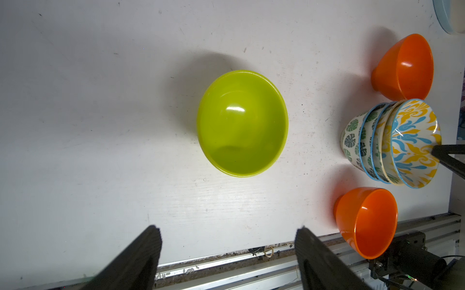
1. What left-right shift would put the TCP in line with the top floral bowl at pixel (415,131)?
Right 30.2 centimetres.
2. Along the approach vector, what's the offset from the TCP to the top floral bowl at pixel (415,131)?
Around 18.1 centimetres.
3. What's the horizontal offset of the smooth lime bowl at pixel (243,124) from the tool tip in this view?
Right 1.8 centimetres.
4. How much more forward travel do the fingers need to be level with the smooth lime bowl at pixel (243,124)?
Around 15.1 centimetres.
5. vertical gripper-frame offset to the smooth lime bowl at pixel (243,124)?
Up 0.6 centimetres.
